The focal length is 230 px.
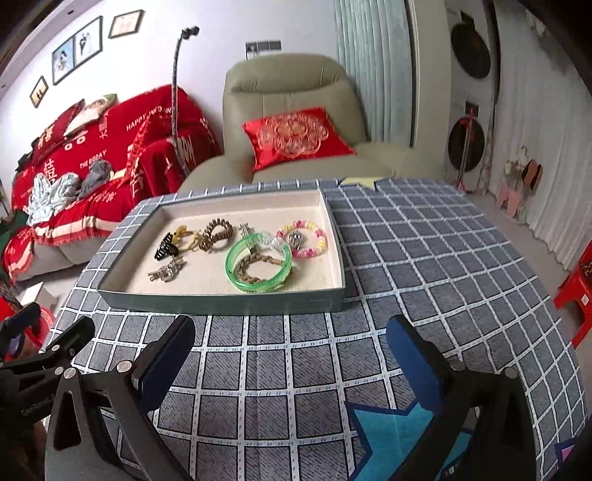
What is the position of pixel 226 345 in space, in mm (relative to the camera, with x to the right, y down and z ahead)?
(-57, 85, 191)

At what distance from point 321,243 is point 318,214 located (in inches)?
3.07

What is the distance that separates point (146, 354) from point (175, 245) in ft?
0.89

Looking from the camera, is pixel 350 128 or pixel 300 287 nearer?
pixel 300 287

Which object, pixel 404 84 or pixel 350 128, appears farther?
pixel 350 128

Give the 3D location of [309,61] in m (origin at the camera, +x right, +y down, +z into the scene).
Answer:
(0.114, -1.083, 0.950)

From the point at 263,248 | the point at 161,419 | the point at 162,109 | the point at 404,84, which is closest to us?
the point at 161,419

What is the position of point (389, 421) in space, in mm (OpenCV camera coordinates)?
(75, 128, 124)

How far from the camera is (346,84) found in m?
1.03

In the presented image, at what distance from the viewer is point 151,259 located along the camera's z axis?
0.952 ft

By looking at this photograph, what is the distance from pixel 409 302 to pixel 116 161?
1752 mm

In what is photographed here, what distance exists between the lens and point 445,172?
26.65 inches

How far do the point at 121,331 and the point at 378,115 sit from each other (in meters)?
1.36

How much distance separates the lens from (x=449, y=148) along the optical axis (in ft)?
4.13

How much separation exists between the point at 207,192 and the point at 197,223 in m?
0.13

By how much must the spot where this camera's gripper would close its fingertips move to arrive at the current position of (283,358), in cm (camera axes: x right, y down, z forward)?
(-0.7, 5.3, 4.9)

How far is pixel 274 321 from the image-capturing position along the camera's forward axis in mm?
208

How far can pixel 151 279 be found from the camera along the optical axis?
25.4 centimetres

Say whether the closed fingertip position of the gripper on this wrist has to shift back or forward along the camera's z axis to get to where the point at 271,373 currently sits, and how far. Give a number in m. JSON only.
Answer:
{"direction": "forward", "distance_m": 0.039}

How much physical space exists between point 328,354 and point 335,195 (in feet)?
0.95

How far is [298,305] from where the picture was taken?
200 millimetres

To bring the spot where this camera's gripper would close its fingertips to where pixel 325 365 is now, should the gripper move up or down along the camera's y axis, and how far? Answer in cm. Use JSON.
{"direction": "down", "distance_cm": 5.6}

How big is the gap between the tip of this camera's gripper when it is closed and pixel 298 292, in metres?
0.06

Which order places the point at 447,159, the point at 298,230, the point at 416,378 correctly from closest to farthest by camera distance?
the point at 416,378 < the point at 298,230 < the point at 447,159

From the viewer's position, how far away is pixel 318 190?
1.139 feet

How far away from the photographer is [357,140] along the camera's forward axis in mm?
1113

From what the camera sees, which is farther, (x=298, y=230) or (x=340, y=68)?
(x=340, y=68)
